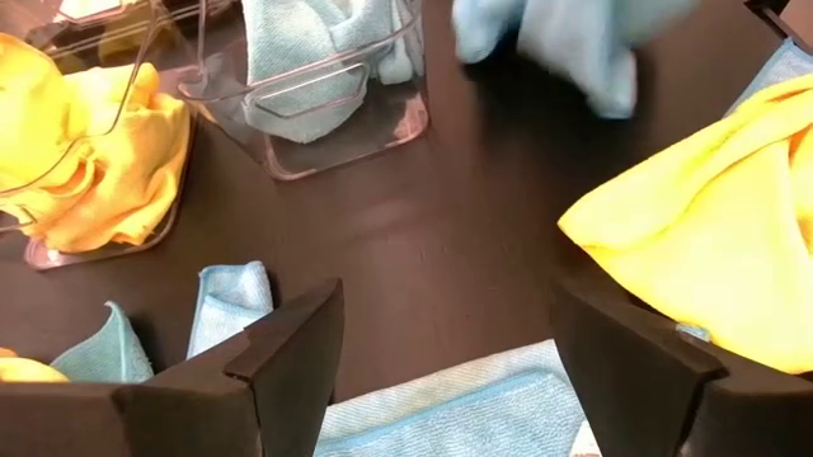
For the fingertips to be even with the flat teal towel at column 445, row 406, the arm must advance 88 mm.
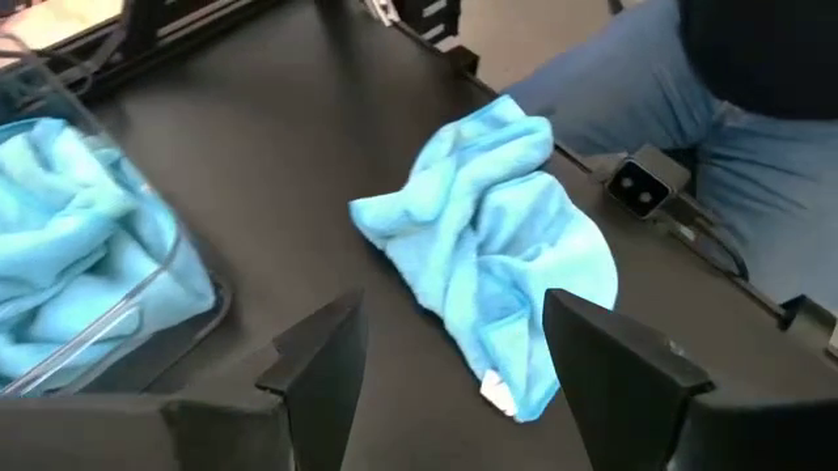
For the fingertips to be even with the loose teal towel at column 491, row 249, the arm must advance 191 mm.
